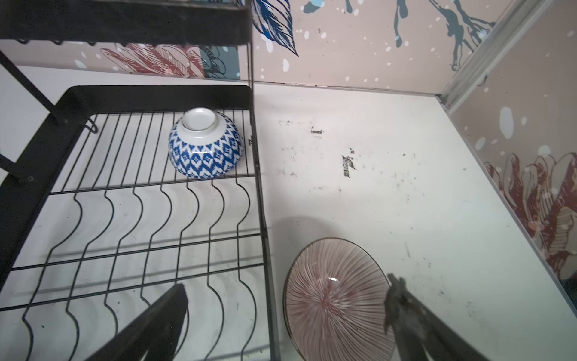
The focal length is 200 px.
What is the distance that the fingertips are from the blue-white bowl at pixel [205, 143]? Report lengths in mm.
239 mm
Teleop check — nudging the hand 190 mm forward, would it still be short of the mauve striped bowl at pixel [337, 283]?
no
Is the gripper more to the left than the mauve striped bowl at pixel [337, 283] is?
yes
